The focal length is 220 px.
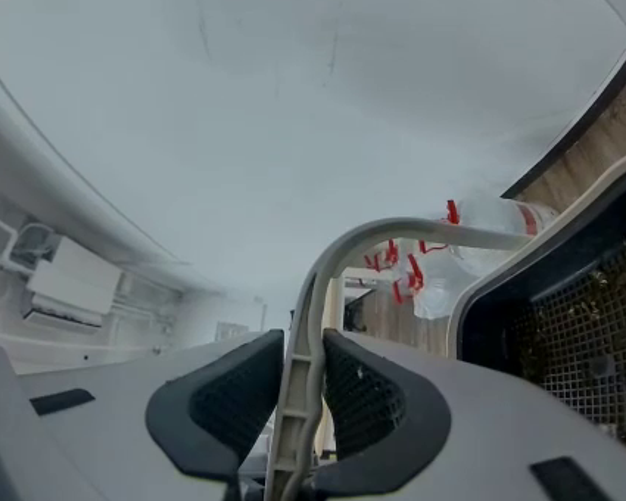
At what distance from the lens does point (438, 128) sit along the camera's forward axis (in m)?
0.535

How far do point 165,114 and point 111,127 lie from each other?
264 mm

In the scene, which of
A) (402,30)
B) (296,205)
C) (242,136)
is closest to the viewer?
(402,30)

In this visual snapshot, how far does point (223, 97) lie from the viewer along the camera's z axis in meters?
0.477

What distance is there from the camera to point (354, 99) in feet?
1.573

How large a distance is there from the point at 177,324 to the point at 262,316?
1419 millimetres

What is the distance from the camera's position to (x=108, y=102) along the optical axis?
43.6 cm

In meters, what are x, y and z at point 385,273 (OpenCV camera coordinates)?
(0.351, 0.115, 1.070)

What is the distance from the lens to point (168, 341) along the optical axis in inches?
125.55

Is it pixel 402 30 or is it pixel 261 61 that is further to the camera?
pixel 261 61

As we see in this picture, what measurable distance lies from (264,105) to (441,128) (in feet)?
1.653

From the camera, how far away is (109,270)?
1.778 meters

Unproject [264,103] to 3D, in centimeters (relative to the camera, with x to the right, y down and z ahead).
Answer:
(-12.6, -38.4, 50.1)

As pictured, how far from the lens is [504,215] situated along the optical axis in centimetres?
60.4

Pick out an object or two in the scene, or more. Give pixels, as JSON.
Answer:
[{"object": "bin", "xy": [623, 320]}]

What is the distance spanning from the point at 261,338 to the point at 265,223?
106.2cm

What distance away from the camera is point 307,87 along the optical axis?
1.491ft

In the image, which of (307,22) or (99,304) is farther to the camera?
(99,304)
